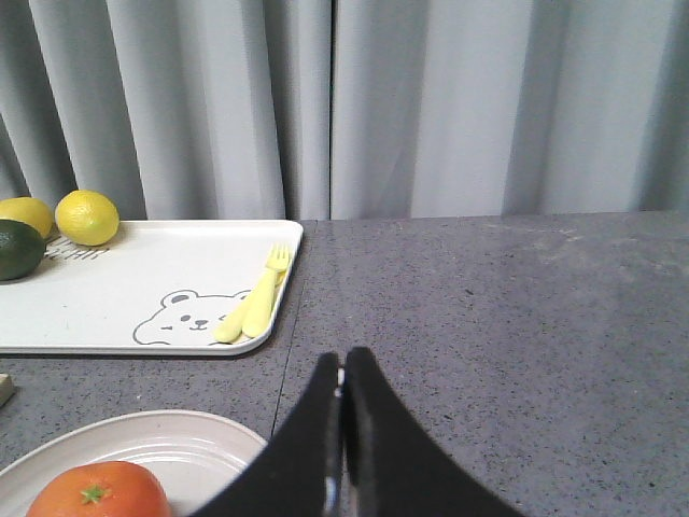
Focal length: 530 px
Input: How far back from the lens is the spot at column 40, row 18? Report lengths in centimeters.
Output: about 62.4 cm
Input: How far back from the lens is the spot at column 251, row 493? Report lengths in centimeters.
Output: about 6.5 cm
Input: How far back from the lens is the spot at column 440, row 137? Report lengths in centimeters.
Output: about 68.3 cm
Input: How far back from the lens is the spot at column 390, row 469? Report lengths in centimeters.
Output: about 7.0 cm
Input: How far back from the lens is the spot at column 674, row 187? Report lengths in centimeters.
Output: about 70.9 cm
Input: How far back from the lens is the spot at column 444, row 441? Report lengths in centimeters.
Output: about 36.3 cm
